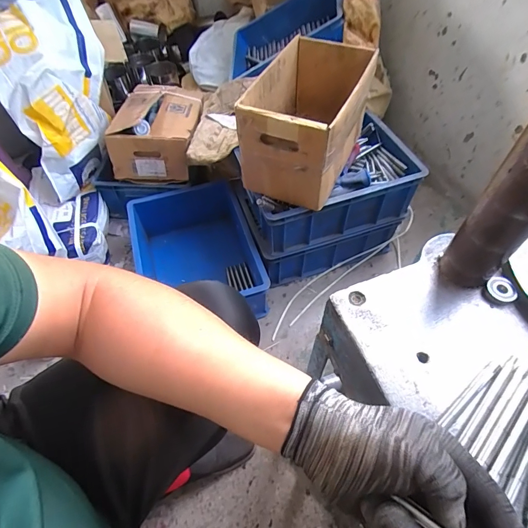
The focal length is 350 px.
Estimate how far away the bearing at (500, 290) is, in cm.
44.9
